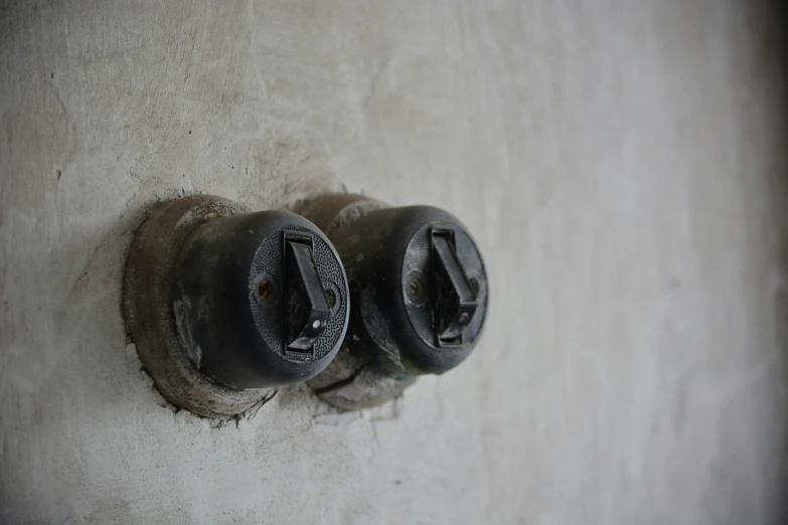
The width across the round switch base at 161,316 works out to 0.070 metres.
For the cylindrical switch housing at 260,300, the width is 0.060 metres.
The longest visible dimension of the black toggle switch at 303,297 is 0.039 metres.
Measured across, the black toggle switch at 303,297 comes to 0.013 metres.
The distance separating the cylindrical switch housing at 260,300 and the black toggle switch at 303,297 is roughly 0.014 metres.
